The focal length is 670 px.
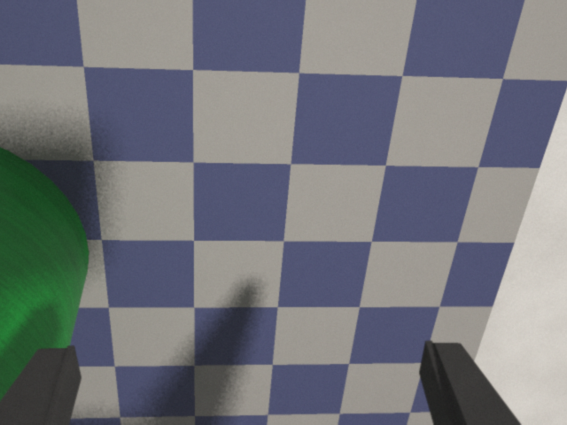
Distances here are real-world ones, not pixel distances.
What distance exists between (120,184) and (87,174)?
0.011m

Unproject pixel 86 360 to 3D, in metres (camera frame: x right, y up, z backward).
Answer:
(-0.075, -0.057, -0.252)

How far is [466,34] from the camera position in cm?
19.1

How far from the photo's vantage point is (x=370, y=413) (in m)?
0.285

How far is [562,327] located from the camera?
26.5 cm

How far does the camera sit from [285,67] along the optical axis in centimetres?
19.2

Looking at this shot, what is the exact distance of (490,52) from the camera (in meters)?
0.195

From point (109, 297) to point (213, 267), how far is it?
3.9 cm

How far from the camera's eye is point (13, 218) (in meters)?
0.181

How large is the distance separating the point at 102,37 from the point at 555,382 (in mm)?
228

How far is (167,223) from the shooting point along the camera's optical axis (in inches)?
8.63

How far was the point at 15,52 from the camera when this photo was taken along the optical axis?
0.182m

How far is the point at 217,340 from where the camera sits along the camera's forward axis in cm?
25.2

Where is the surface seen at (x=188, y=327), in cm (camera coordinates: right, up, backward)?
(-3.5, -4.3, -24.7)

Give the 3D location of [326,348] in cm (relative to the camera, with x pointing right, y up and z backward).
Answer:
(1.7, -5.3, -25.9)
